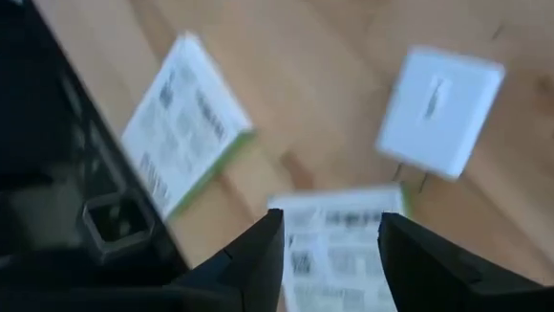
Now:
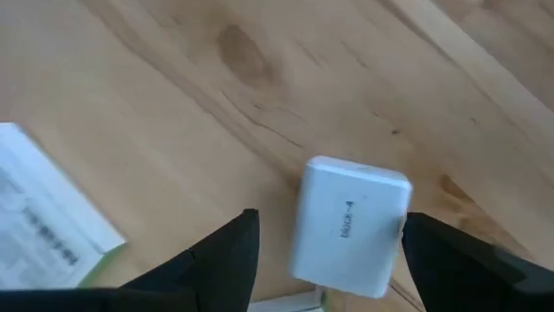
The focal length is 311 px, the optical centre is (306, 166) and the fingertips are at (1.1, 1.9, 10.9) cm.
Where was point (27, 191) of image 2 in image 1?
[198, 80]
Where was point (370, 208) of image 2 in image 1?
[455, 89]
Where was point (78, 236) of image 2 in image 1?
[225, 116]
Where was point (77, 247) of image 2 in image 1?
[224, 124]
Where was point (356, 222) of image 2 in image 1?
[441, 102]
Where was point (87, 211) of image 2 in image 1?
[232, 100]
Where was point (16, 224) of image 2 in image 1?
[190, 104]
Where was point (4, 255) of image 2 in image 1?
[182, 126]
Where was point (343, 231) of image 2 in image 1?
[428, 110]
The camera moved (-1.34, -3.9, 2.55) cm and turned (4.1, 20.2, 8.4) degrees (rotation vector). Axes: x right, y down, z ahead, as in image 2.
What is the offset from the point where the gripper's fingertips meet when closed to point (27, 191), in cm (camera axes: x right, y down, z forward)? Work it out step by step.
Match in image 1: (198, 80)
Lens distortion: small
Corrected for the turn = (198, 80) rotated by (-4.1, -20.2, -8.4) degrees = (41, 116)
Parallax in y = 116 - 191 = -75 px
Pixels from centre = 116 - 166 = -50 px
Depth = (focal length * move down - pixels from centre * move ahead) / parallax = (311 * (-3.9) - (-50) * 2.55) / (-75) = (-1212.9 - (-127.5)) / (-75) = -1085.4 / (-75) = 14.5 cm
Right of the camera ≈ -13.2 cm
Down from the camera ≈ 1.2 cm
From the fingertips = (right, down, depth) - fingertips = (-13.2, 1.2, 14.5) - (1.1, 1.9, 10.9) = (-14.3, -0.7, 3.6) cm
If I closed now, would that point be between the fingertips? no
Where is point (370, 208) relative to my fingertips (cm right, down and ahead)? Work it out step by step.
Match in image 1: (455, 89)
Lens distortion: small
Corrected for the turn = (455, 89) rotated by (-4.1, -20.2, -8.4) degrees = (325, 107)
Parallax in y = 107 - 208 = -101 px
Pixels from centre = 107 - 166 = -59 px
Depth = (focal length * move down - pixels from centre * move ahead) / parallax = (311 * (-3.9) - (-59) * 2.55) / (-101) = (-1212.9 - (-150.45)) / (-101) = -1062.45 / (-101) = 10.5 cm
Right of the camera = (x - centre x) * depth / focal length = (370 - 306) * 10.5 / 311 = 2.2 cm
Down from the camera = (y - centre y) * depth / focal length = (208 - 166) * 10.5 / 311 = 1.4 cm
From the fingertips = (right, down, depth) - fingertips = (2.2, 1.4, 10.5) - (1.1, 1.9, 10.9) = (1.1, -0.5, -0.4) cm
If I closed now, would that point be between the fingertips? yes
